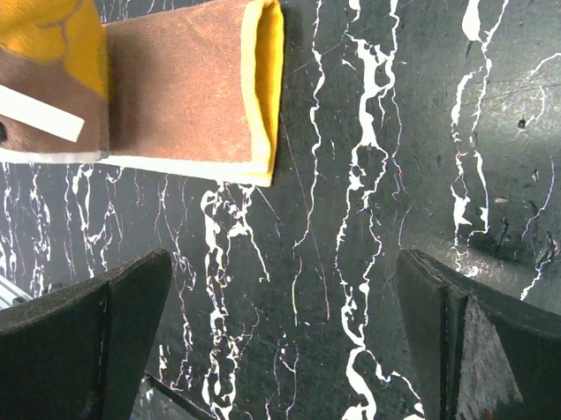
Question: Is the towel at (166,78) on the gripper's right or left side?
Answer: Left.

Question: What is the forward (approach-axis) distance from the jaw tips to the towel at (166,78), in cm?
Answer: Around 20.5 centimeters.

